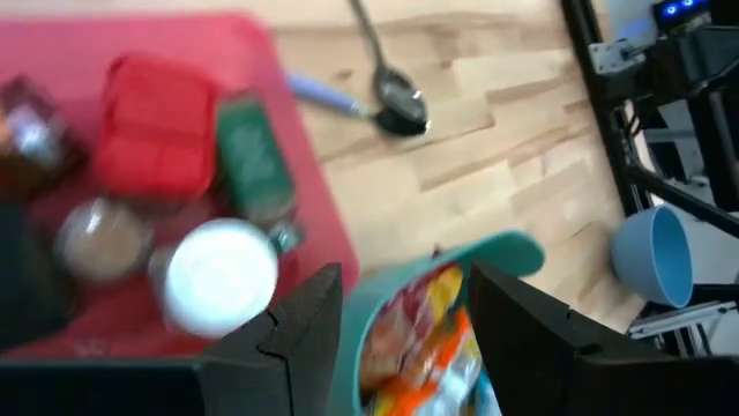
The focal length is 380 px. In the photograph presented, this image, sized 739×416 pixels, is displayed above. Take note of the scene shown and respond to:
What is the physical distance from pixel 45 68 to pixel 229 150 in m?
0.12

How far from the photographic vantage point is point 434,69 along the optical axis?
1.360 ft

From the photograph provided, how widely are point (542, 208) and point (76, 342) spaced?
1.615ft

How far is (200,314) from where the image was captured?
0.15 m

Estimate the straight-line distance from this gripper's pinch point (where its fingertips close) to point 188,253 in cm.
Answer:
9.5

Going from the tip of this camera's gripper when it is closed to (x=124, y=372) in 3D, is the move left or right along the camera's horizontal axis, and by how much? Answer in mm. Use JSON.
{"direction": "left", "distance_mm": 34}

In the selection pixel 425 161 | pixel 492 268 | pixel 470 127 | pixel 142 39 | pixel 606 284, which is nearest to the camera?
pixel 492 268

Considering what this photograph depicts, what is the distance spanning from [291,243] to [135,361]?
0.22 m

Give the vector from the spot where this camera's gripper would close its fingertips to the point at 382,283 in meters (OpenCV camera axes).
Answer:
(-0.004, 0.023, 0.112)

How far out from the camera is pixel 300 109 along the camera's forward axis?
31.4cm

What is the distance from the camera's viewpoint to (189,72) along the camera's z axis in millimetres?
189

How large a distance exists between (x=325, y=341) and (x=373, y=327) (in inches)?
6.00

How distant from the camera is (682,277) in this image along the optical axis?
57.4cm

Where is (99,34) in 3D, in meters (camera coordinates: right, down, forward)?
(-0.176, -0.115, 0.239)

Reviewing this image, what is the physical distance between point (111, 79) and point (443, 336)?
23.5cm

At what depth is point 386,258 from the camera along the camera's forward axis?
34.3 cm

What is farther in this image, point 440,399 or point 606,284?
point 606,284

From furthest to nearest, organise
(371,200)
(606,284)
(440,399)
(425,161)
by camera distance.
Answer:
1. (606,284)
2. (425,161)
3. (371,200)
4. (440,399)

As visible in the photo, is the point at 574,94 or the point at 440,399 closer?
the point at 440,399

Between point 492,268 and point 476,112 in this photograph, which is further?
point 476,112

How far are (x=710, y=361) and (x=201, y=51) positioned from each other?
30.9cm

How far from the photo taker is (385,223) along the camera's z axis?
1.139 feet

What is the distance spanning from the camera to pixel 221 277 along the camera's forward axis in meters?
0.16

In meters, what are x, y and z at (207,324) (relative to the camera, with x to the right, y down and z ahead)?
(-0.067, 0.046, 0.151)

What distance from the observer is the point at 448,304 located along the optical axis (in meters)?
0.25

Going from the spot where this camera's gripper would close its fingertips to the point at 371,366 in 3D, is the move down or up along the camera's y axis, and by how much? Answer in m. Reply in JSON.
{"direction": "down", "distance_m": 0.077}

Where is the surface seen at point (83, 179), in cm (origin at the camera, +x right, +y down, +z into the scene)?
(-17.2, -1.9, 22.1)
